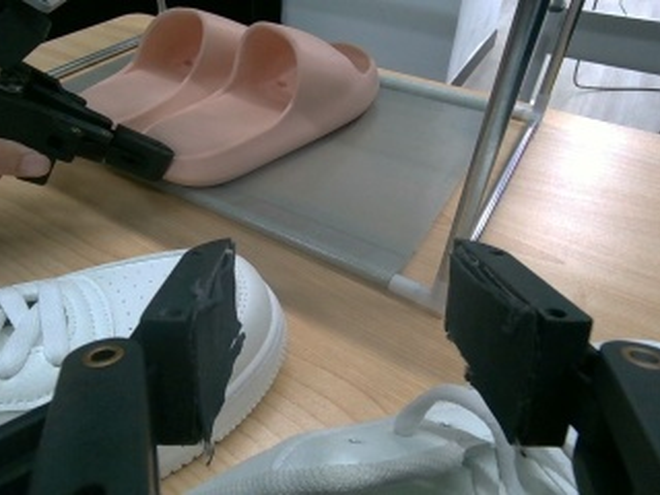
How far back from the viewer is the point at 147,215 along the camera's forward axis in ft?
1.041

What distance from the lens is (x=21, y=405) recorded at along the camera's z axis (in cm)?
14.1

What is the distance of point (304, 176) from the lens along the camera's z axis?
1.153 ft

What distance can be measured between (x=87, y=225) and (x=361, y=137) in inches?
9.15

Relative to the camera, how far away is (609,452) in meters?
0.069

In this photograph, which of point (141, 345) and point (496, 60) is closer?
point (141, 345)

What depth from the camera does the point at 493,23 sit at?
6.897 ft

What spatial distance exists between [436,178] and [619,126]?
202mm

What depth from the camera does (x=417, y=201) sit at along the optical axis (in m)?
0.332

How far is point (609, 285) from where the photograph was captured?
282mm

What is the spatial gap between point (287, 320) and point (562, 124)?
12.97 inches

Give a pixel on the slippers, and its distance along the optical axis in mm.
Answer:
(250, 83), 400 mm

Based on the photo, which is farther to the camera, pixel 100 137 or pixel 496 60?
pixel 496 60

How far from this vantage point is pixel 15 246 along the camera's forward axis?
0.292 metres

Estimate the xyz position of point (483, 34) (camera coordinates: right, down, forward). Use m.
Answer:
(0.663, -0.926, 1.973)

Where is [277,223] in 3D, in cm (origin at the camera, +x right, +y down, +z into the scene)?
(-3.7, -1.6, 30.9)

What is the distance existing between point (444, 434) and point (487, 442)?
0.46 inches

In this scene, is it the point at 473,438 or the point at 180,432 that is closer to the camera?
the point at 180,432
